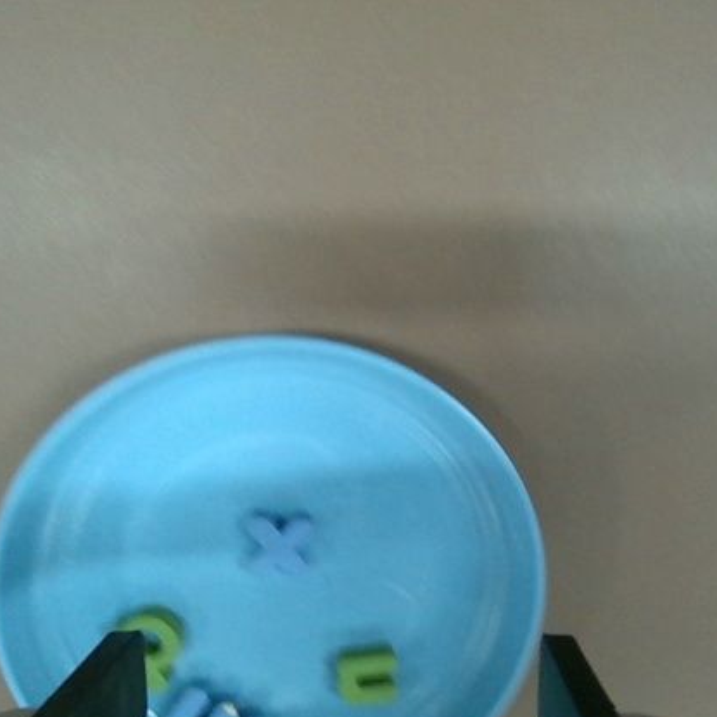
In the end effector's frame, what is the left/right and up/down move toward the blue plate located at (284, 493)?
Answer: Left by 2.8 centimetres, up by 2.6 centimetres.
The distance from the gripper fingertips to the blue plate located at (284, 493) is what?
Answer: 10.1 centimetres.
